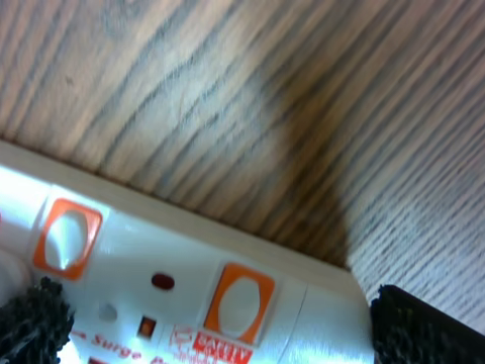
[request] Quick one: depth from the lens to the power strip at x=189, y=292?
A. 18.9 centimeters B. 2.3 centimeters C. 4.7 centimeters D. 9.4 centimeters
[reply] D
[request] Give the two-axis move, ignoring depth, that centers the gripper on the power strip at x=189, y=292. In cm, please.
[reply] left by 1.0 centimeters; up by 0.3 centimeters
